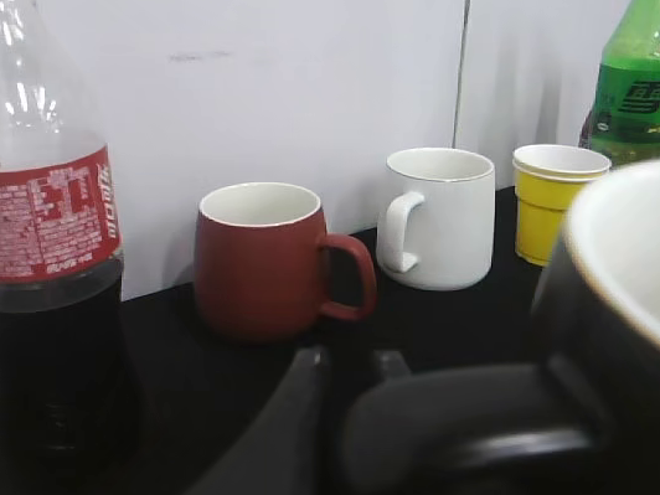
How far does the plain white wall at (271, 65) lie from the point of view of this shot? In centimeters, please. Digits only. 43.8
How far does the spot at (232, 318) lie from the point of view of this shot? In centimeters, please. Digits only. 37.3
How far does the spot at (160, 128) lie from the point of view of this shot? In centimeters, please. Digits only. 40.3
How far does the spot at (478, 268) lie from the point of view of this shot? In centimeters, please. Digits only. 45.8
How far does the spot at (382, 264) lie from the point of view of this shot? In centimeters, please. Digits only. 45.5
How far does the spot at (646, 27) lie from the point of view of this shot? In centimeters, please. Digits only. 46.4
